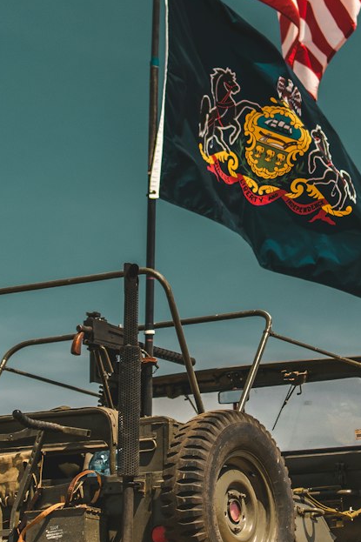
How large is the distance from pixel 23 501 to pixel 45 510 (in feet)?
0.66

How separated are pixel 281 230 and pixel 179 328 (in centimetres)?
375

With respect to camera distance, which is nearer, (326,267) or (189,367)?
(189,367)

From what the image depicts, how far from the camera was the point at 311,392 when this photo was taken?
34.3 ft

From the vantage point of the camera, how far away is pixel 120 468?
7.67m

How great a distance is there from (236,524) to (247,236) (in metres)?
3.82

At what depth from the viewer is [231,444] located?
7.83 m

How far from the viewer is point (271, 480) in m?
8.22

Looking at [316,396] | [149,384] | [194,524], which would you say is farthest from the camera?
[316,396]

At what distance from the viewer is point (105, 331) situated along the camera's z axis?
8.17 meters

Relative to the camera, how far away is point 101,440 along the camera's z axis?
320 inches

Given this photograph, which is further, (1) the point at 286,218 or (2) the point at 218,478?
(1) the point at 286,218

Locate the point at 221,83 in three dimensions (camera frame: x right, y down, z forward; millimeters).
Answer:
(342, -1570, 11550)

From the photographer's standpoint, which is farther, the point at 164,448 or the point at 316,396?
the point at 316,396

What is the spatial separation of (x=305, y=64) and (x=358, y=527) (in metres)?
4.70

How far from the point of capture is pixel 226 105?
11517mm

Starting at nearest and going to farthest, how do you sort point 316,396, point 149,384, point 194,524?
point 194,524
point 149,384
point 316,396

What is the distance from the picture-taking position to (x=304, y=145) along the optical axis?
11926mm

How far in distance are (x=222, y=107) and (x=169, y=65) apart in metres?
0.63

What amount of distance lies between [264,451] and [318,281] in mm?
3986

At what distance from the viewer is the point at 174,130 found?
36.0ft

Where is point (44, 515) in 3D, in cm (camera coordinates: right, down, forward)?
(-75, 135, 773)

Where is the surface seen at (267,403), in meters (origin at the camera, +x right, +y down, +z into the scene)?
(0.66, 1.00, 10.56)
